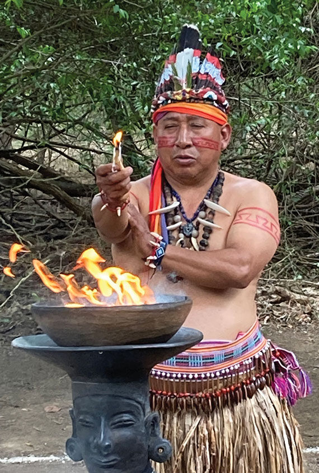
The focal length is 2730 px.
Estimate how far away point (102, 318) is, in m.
5.796
